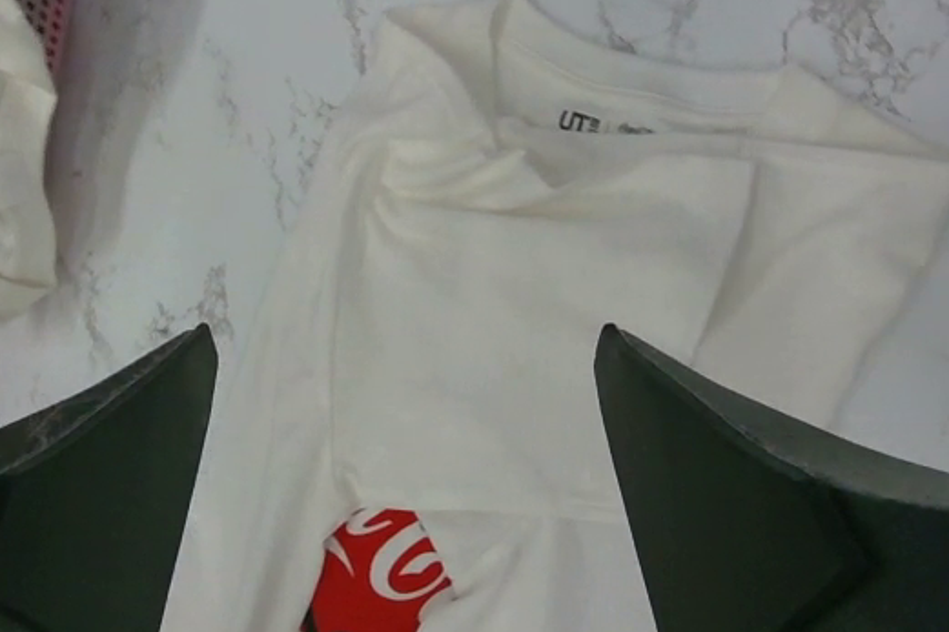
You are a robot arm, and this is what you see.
Operator: In which direction and by how much should the end effector translate sideways to align with the white cloth near (749, 221)?
Robot: Right: 15.7cm
Operator: Forward gap along the gripper's pointing direction between gripper tips and the white cloth near (749, 221)?
Robot: 13.8cm
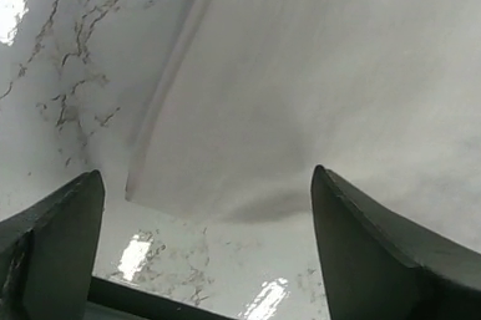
Operator: In which direction and by how much should the end effector translate sideways to align with the white cloth near (396, 34)?
Robot: Right: 5.8cm
Operator: Forward gap along the gripper's pointing direction between gripper tips and the white cloth near (396, 34)?
Robot: 3.2cm
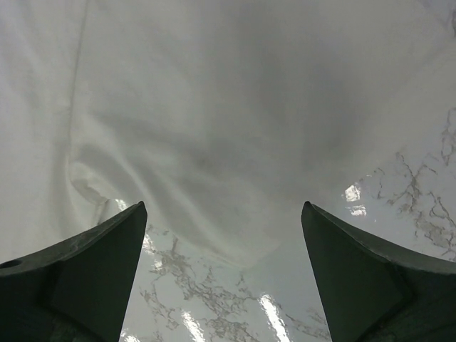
Operator: Forward gap along the gripper's pointing direction between gripper tips and the white cloth near (224, 113)?
Robot: 5.4cm
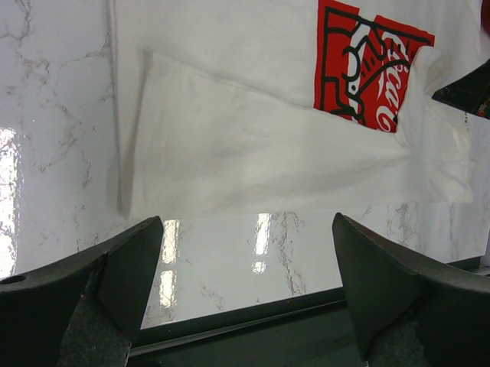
Operator: Forward gap along the gripper's pointing direction between gripper tips and the white cloth near (237, 148)?
Robot: 14.9cm
